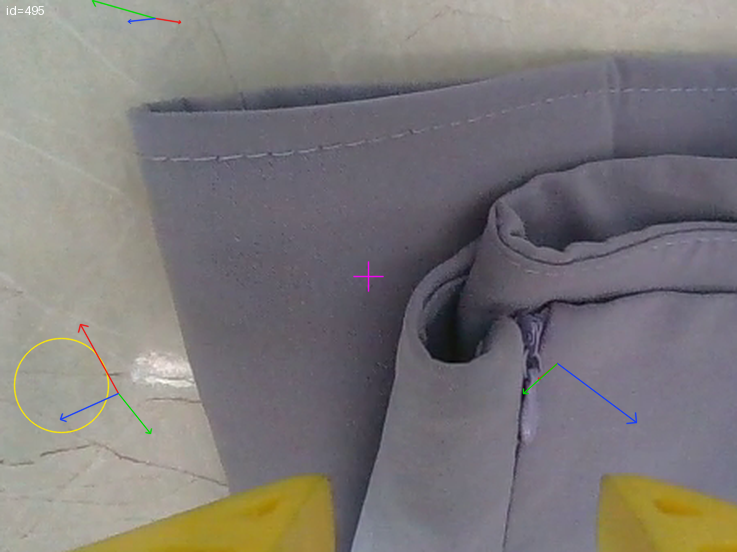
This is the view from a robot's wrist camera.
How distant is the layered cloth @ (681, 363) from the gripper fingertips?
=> 0.067m
